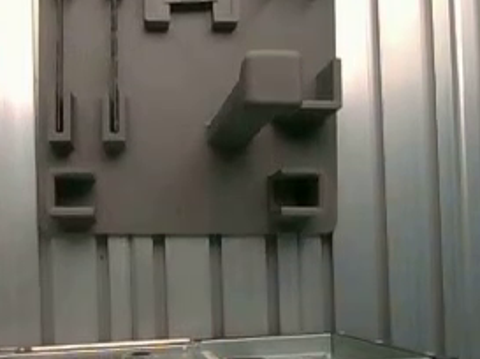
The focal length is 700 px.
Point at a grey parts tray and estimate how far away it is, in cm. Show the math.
Location: (189, 106)
Opposite edges: (41, 75), (338, 75)
Apparent size = 338 - 41 = 297 px
Actual size ~ 20.1 cm
Depth = focal length * actual size / apparent size = 700 * 20.1 / 297 = 47.4 cm
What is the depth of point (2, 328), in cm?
48.3
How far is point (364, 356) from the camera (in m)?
0.40
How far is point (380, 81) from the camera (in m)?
0.50
